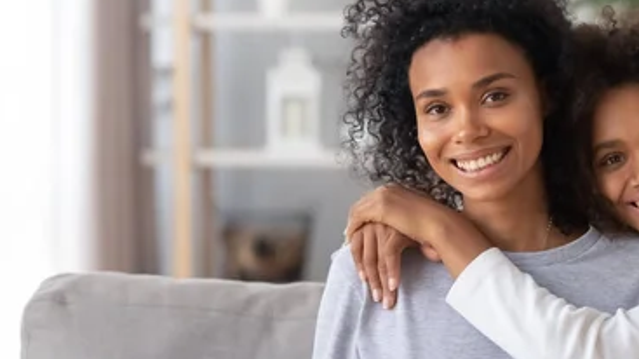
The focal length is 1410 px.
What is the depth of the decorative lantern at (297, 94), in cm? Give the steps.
Endpoints: (294, 46), (293, 154)
True size ~ 36.7 cm
Size in the image = sqrt((294 - 293)**2 + (154 - 46)**2) = 108 px
Depth = focal length * true size / size in the image = 1410 * 36.7 / 108 = 479.1 cm
